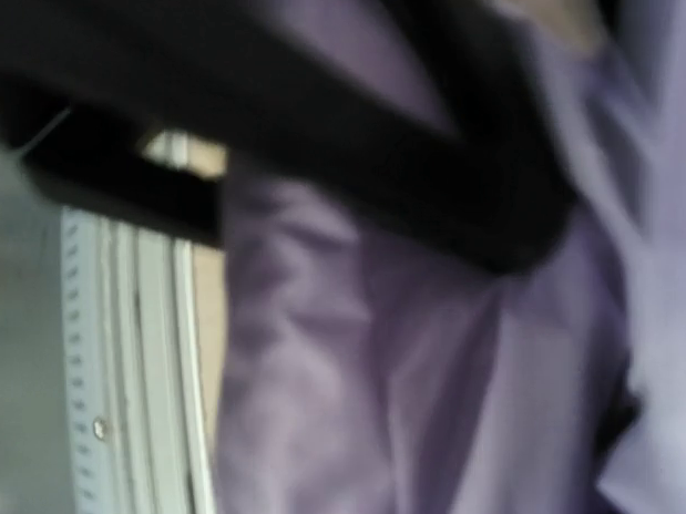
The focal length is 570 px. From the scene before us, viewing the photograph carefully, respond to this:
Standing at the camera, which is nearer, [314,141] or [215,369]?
[314,141]

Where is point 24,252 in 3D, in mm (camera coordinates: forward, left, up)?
(281, 172, 3)

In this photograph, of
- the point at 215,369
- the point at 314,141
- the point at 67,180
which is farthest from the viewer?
the point at 215,369

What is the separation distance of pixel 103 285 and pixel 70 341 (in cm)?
4.5

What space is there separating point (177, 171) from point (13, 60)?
0.051m

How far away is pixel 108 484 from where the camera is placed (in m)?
0.231

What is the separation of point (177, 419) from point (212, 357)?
0.033m

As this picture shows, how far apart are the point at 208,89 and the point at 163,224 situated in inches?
2.03

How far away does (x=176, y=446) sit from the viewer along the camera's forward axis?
19.2 cm

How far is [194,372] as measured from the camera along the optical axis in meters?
0.185

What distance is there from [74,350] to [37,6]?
242 millimetres

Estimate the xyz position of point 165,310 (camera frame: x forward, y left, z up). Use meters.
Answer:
(0.200, 0.065, -0.020)

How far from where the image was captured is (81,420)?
25.0cm

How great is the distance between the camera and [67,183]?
94mm

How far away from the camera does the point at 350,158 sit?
0.210ft

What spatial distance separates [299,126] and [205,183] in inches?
1.96

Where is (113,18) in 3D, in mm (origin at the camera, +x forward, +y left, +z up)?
(48, 21, 22)

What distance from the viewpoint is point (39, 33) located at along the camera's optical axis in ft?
0.166

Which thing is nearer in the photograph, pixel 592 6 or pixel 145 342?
pixel 592 6

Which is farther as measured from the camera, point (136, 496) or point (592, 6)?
point (136, 496)

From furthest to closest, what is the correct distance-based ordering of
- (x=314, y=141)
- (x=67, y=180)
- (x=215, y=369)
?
(x=215, y=369), (x=67, y=180), (x=314, y=141)

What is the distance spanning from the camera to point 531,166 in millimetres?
80

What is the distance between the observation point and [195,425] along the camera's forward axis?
18.3 cm
